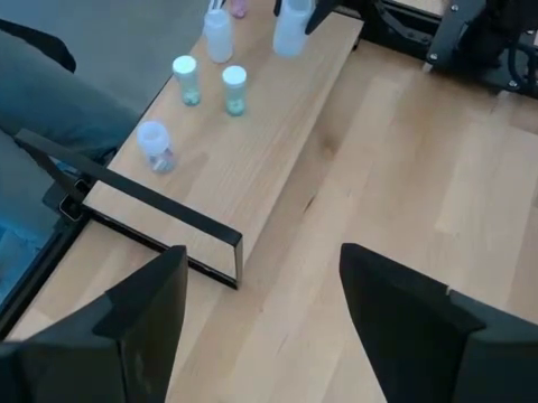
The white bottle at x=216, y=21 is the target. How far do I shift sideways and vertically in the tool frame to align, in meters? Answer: Left 0.038 meters and up 0.106 meters
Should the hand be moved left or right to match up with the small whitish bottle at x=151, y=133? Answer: Left
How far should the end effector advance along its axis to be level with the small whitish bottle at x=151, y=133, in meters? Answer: 0.273 meters
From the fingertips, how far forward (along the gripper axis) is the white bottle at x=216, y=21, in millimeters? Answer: 385 millimeters
